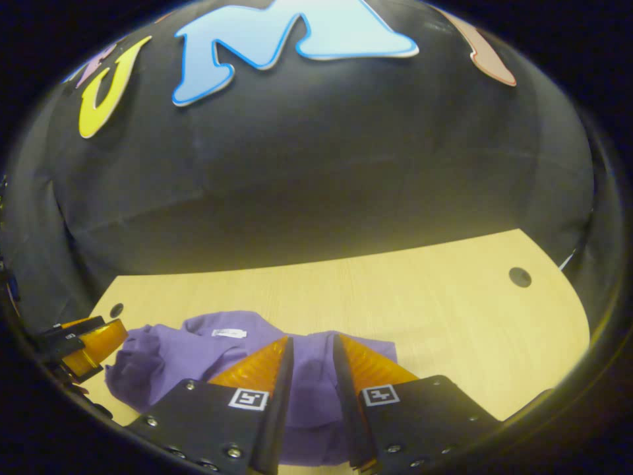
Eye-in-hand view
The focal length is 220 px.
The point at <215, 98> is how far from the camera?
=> 23.7cm.
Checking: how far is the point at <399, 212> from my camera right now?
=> 36.8cm.
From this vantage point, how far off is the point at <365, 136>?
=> 28.4cm.
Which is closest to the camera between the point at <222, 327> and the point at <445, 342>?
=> The point at <445, 342>.
